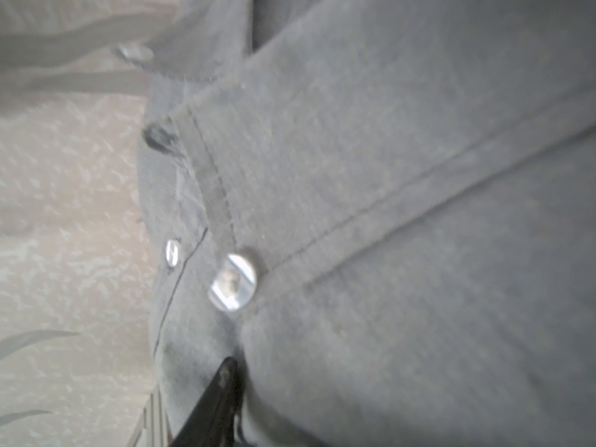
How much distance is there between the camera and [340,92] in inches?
2.49

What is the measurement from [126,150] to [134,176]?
0.088 feet

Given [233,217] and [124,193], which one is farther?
[124,193]

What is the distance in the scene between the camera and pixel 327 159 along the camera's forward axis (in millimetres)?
64

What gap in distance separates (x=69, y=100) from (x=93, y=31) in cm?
6.2

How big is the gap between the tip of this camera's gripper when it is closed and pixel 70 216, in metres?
0.291

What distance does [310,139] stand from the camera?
65mm

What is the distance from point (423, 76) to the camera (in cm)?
5.6

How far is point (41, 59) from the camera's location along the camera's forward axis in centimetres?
20.1

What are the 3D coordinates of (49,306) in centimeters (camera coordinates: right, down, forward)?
(-29.4, 9.1, 27.1)

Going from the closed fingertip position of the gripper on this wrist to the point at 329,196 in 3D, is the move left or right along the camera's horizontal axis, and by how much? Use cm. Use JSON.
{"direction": "right", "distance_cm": 1.7}

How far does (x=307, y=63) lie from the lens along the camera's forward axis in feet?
0.217

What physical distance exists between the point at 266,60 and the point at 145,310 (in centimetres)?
36.6

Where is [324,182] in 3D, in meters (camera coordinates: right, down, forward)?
(0.006, -0.010, 0.064)

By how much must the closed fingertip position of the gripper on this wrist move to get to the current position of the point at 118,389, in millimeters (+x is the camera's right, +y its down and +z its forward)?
(-261, 182, 260)

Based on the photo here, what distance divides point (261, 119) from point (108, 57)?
257 mm

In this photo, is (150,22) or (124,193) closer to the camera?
(150,22)

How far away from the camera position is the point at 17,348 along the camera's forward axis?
0.270 metres

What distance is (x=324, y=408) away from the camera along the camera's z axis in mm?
66

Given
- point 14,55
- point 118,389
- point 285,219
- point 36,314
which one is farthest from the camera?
point 118,389

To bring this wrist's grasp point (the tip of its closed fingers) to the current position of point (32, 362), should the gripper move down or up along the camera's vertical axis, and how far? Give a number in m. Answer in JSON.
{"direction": "down", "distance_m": 0.110}

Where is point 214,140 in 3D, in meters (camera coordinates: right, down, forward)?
(-0.025, -0.023, 0.072)

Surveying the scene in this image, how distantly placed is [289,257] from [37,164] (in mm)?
302

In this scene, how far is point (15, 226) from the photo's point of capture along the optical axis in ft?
0.757

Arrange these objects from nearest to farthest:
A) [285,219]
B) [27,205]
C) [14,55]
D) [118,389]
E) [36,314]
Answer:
[285,219] → [14,55] → [27,205] → [36,314] → [118,389]

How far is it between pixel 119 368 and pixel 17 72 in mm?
352

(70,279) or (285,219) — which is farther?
(70,279)
